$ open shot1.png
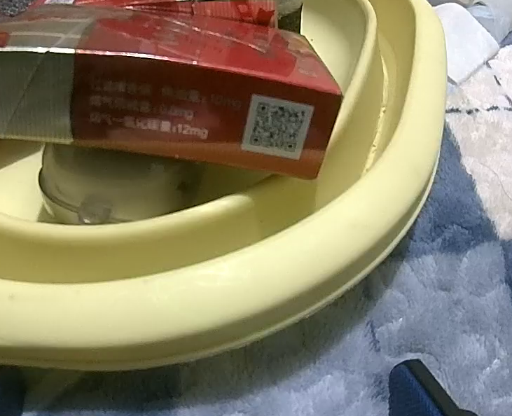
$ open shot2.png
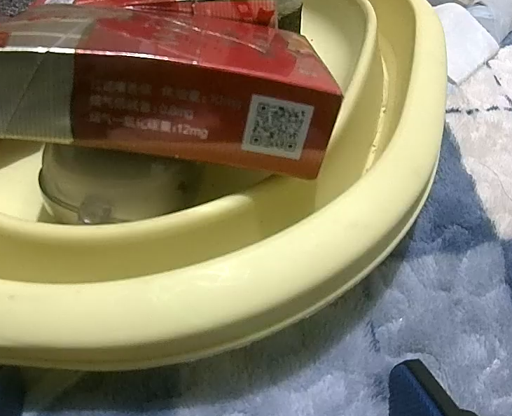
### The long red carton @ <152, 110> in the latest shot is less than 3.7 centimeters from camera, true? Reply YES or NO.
NO

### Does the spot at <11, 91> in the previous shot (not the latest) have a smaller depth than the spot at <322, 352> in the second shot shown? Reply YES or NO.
YES

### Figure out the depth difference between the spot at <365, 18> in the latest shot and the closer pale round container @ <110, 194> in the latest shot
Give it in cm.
7.1 centimeters

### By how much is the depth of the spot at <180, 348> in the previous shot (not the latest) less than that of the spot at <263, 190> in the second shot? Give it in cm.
2.2 centimeters

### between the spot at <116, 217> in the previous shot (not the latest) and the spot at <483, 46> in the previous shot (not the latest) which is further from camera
The spot at <483, 46> in the previous shot (not the latest)

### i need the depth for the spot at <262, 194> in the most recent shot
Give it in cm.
9.8 centimeters

